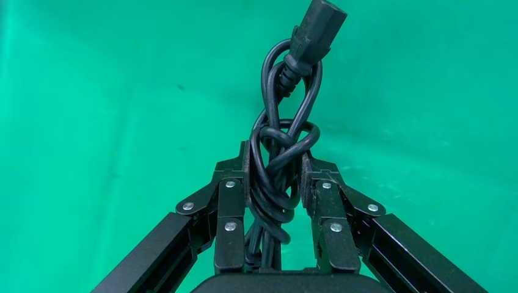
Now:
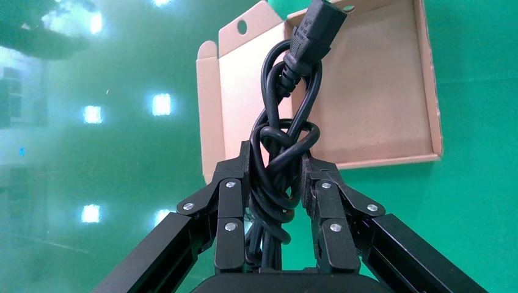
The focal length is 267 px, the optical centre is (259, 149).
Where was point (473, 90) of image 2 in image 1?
out of view
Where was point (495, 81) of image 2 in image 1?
out of view
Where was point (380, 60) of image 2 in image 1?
out of view
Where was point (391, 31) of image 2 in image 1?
out of view
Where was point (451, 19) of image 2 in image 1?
out of view
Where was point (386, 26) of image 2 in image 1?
out of view
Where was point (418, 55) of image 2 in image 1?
out of view
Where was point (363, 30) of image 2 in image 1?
out of view
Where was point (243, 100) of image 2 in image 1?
out of view
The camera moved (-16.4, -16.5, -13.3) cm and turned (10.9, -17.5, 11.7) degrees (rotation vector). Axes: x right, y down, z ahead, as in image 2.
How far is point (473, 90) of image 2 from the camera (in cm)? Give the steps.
Match in image 1: out of view, so can't triangulate
Estimated depth ≈ 34.2 cm
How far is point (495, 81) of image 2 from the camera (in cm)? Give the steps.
Match in image 1: out of view, so can't triangulate
Estimated depth ≈ 33.2 cm
